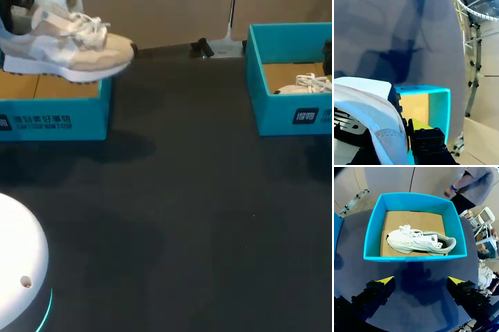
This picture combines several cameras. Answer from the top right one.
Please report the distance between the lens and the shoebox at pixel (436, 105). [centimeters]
38.7 centimeters
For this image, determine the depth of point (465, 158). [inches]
55.1 inches
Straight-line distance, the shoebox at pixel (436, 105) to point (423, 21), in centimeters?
37.1 centimeters
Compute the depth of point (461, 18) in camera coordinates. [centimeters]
149.2 centimeters
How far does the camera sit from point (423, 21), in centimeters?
42.4 centimeters
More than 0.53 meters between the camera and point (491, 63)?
yes
